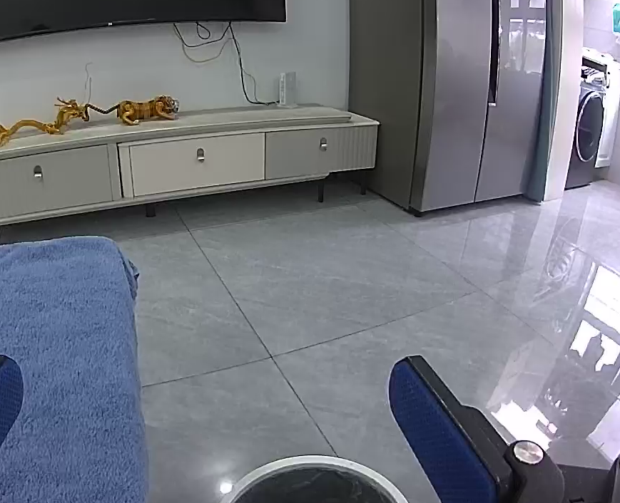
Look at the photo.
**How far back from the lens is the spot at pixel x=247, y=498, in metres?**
0.49 m

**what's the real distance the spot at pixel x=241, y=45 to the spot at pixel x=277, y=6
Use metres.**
0.26 m

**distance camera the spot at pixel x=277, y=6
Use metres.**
1.77 m

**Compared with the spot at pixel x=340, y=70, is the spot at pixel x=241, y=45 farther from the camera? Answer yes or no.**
No

